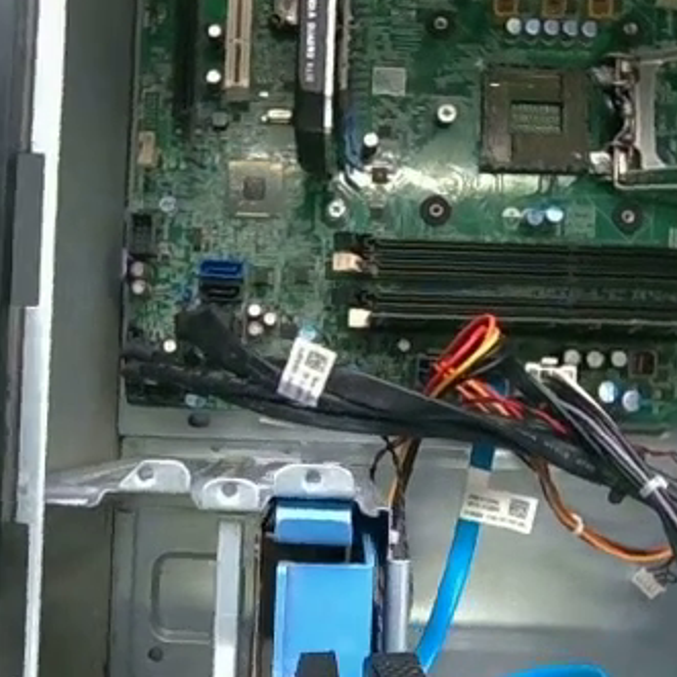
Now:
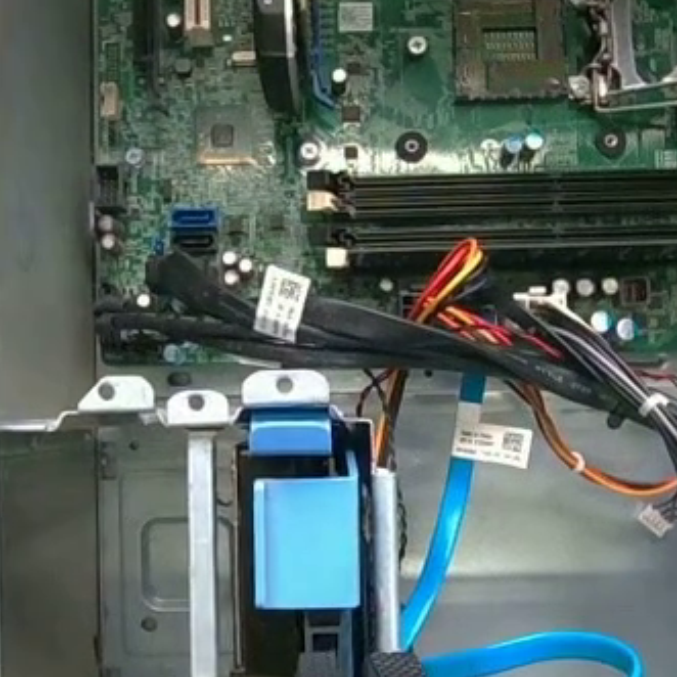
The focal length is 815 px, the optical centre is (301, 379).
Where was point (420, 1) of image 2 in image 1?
[452, 69]
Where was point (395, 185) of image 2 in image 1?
[418, 248]
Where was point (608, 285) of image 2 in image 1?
[617, 357]
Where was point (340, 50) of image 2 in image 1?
[373, 112]
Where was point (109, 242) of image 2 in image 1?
[139, 287]
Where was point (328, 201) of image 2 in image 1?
[353, 262]
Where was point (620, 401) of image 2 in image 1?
[621, 480]
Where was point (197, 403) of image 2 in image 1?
[230, 490]
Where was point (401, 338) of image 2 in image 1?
[418, 410]
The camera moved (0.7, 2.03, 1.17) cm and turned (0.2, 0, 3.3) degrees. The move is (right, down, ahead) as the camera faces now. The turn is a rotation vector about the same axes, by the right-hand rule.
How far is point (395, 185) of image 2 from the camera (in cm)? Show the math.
In image 1: (418, 248)
Lens distortion: small
Corrected for the turn = (418, 248) rotated by (-0.2, 0, -3.3) degrees = (410, 244)
Disparity in y = 244 − 185 = 59 px
Pixels from centre = 244 − 379 = -135 px
Depth = (focal length × move down − pixels from centre × move ahead) / disparity = (815 × 2.03 − (-135) × 1.17) / 59 = (1654.45 − (-157.95)) / 59 = 1812.4 / 59 = 30.7 cm
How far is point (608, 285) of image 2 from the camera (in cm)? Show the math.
In image 1: (617, 357)
Lens distortion: small
Corrected for the turn = (617, 357) rotated by (-0.2, 0, -3.3) degrees = (615, 342)
Disparity in y = 342 − 285 = 57 px
Pixels from centre = 342 − 379 = -37 px
Depth = (focal length × move down − pixels from centre × move ahead) / disparity = (815 × 2.03 − (-37) × 1.17) / 57 = (1654.45 − (-43.29)) / 57 = 1697.74 / 57 = 29.8 cm
